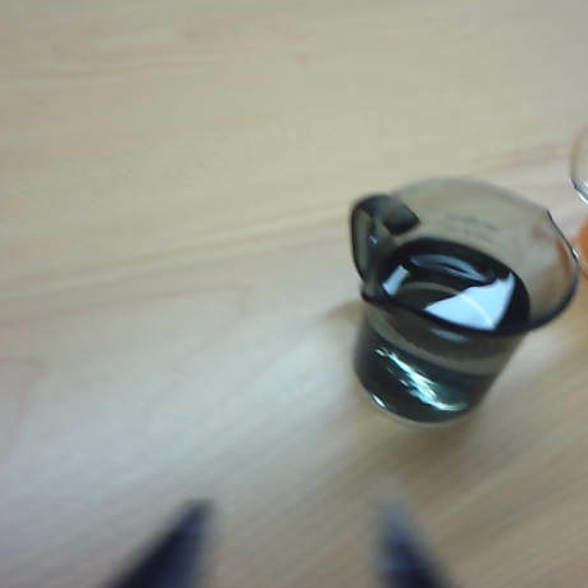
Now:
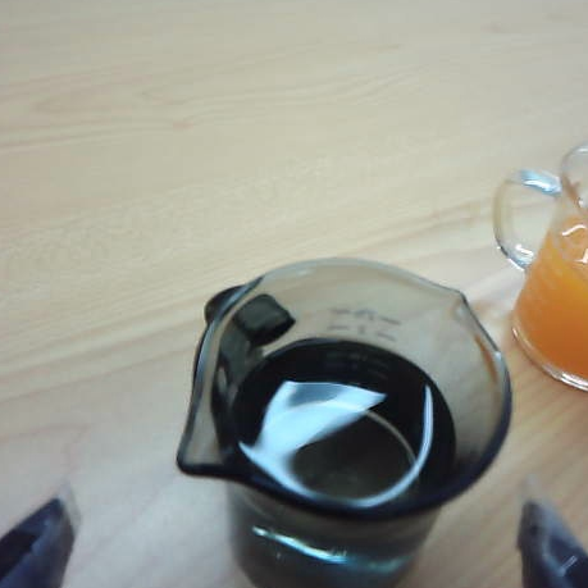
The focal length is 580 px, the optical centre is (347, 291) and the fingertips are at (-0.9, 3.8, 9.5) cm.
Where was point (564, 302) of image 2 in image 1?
out of view
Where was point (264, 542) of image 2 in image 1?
[381, 361]
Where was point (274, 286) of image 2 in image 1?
[412, 194]
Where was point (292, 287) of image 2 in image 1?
[424, 197]
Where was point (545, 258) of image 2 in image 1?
out of view
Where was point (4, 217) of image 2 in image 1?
[170, 127]
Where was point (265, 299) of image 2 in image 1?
[403, 203]
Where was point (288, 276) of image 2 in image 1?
[422, 188]
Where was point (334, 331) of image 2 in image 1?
[447, 232]
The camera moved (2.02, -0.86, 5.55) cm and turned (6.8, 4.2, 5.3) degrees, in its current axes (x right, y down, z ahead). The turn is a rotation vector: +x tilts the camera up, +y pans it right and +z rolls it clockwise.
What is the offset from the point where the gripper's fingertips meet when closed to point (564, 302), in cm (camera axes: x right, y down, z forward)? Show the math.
Match in image 1: out of view, so can't triangulate
Depth: about 17.5 cm
Right of the camera = (x - centre x) * depth / focal length = (564 - 347) * 17.5 / 580 = 6.5 cm
Down from the camera = (y - centre y) * depth / focal length = (302 - 291) * 17.5 / 580 = 0.3 cm
Offset = (right, down, depth) - fingertips = (6.5, 0.3, 17.5) - (-0.9, 3.8, 9.5) = (7.4, -3.5, 8.0) cm
Between the fingers? no
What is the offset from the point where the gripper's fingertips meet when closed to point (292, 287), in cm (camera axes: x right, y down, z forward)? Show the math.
Match in image 1: (424, 197)
Lens distortion: small
Without the rotation = (424, 197) rotated by (-6.8, -4.2, -5.3) degrees = (375, 262)
Disparity in x = 375 - 292 = 83 px
Pixels from centre = 375 - 347 = 28 px
Depth = (focal length * move right - pixels from centre * move ahead) / disparity = (580 * 2.02 - 28 * 5.55) / 83 = (1171.6 - 155.4) / 83 = 1016.2 / 83 = 12.2 cm
Right of the camera = (x - centre x) * depth / focal length = (292 - 347) * 12.2 / 580 = -1.2 cm
Down from the camera = (y - centre y) * depth / focal length = (287 - 291) * 12.2 / 580 = -0.1 cm
Offset = (right, down, depth) - fingertips = (-1.2, -0.1, 12.2) - (-0.9, 3.8, 9.5) = (-0.3, -3.9, 2.7) cm
Between the fingers? no
